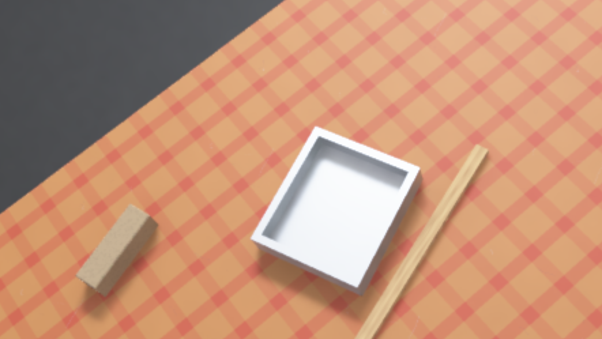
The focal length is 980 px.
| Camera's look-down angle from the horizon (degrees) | 61 deg |
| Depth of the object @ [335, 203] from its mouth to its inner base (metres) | 0.013 metres |
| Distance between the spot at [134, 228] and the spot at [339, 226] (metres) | 0.135 metres |
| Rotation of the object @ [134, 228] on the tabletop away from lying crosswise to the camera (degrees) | 55 deg |
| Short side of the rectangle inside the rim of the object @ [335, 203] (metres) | 0.068 metres |
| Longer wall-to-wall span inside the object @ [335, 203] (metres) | 0.076 metres |
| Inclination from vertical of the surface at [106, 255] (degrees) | 89 deg |
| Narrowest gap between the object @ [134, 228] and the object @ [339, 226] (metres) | 0.073 metres |
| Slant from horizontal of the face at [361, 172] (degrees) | 0 deg |
